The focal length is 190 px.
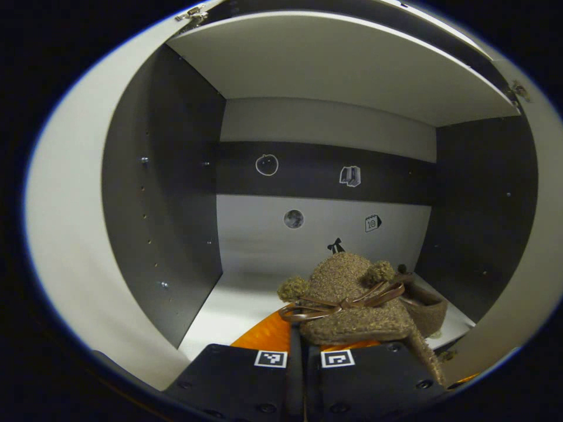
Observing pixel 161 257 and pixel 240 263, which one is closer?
pixel 161 257

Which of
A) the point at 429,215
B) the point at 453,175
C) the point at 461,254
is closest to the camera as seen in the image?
the point at 461,254

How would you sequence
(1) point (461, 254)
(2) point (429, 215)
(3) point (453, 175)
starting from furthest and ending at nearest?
(2) point (429, 215) > (3) point (453, 175) > (1) point (461, 254)

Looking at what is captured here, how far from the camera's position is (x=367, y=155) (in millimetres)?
335

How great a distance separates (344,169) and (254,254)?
279mm

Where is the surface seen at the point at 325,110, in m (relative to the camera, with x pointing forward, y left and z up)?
(0.321, -0.081, 0.231)

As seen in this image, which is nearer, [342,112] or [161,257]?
[161,257]

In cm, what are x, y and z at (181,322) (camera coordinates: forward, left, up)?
(20.2, 15.6, -18.3)

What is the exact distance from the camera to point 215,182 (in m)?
0.364

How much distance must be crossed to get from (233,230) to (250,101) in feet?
1.021

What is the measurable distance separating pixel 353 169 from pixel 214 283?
40.1 centimetres

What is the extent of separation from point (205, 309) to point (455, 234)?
1.707ft

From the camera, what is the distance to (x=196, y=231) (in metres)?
0.290

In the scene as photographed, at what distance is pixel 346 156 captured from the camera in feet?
1.113

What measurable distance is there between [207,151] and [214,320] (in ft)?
1.089

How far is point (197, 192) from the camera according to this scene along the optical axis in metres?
0.289

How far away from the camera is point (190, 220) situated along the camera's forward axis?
270mm

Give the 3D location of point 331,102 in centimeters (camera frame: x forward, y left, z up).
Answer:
(31.6, -9.5, 25.4)

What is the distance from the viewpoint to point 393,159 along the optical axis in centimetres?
33.1

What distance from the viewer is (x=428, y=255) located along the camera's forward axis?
34.0 centimetres

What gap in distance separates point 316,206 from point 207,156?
0.770 feet

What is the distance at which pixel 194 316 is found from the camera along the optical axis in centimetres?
25.0

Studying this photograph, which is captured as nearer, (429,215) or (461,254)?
(461,254)
